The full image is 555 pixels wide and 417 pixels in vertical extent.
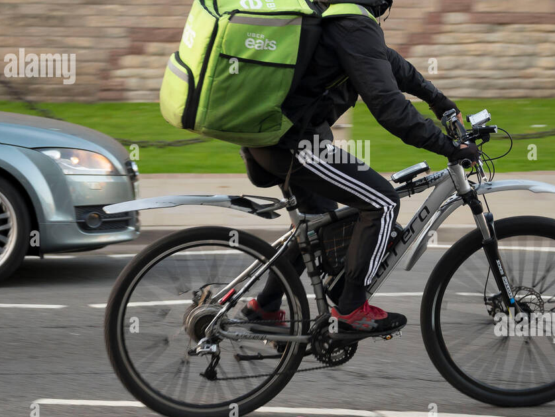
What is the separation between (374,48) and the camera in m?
7.93

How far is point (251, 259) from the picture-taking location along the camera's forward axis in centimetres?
849

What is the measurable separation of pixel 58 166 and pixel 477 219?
19.0ft

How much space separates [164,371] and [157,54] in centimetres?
2667

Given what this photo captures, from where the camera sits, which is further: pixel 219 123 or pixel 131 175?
pixel 131 175

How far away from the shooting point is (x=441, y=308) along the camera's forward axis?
8.75 metres

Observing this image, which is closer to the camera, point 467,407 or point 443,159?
point 467,407

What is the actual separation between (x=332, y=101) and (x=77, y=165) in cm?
618

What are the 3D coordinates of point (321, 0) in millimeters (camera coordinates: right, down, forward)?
(163, -764, 8123)

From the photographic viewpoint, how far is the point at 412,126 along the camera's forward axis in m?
8.10

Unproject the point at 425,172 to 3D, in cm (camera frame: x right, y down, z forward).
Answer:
(58, -14, 872)

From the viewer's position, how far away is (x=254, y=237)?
8499 mm

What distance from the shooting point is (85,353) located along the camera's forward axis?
1080 cm

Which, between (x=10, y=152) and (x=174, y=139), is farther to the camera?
(x=174, y=139)

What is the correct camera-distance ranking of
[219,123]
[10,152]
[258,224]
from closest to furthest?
[219,123] < [10,152] < [258,224]

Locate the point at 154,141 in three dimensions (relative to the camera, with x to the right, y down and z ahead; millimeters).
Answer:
(-1547, -844, 27791)

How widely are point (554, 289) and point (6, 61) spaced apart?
88.8ft

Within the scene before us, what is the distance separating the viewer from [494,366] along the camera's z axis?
29.4ft

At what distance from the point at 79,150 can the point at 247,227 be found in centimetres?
333

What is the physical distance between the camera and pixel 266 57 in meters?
7.64

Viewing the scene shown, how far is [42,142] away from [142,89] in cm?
2092

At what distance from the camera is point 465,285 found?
8.74 m

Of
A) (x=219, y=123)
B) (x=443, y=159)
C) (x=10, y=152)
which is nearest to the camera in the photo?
(x=219, y=123)
